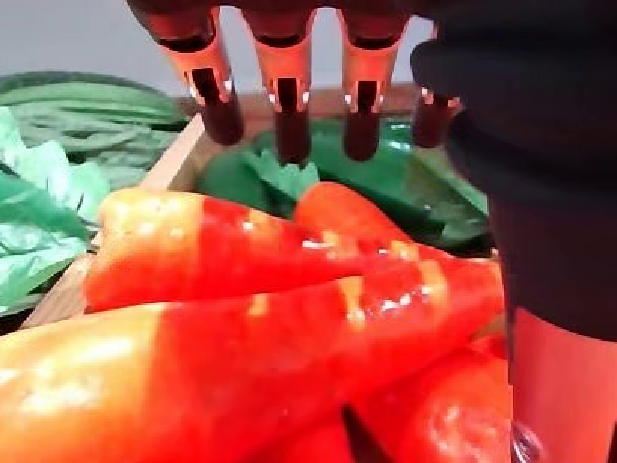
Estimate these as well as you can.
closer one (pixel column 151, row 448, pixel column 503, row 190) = pixel column 503, row 190
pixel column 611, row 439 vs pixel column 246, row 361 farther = pixel column 246, row 361
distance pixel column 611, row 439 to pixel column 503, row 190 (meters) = 0.048
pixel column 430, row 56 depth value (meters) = 0.063
